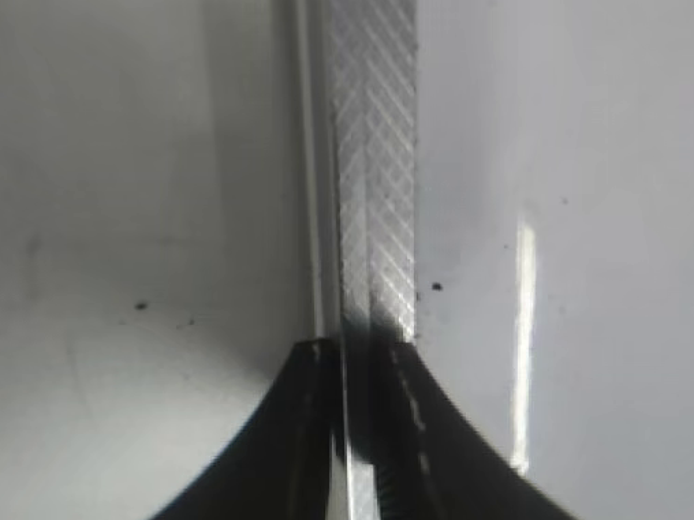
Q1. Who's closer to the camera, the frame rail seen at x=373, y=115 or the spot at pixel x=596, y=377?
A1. It looks like the frame rail seen at x=373, y=115 is nearer.

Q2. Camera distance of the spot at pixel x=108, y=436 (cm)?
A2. Approximately 11.3 cm.

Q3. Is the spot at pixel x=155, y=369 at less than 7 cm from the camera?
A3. no

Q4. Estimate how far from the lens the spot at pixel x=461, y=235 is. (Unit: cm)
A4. I'd estimate 11.7 cm.

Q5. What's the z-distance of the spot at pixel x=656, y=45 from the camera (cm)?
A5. It's 11.7 cm away.

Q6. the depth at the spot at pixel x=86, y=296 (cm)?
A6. It's roughly 10.2 cm from the lens.

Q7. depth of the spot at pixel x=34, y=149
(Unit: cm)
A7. Close to 9.7 cm.

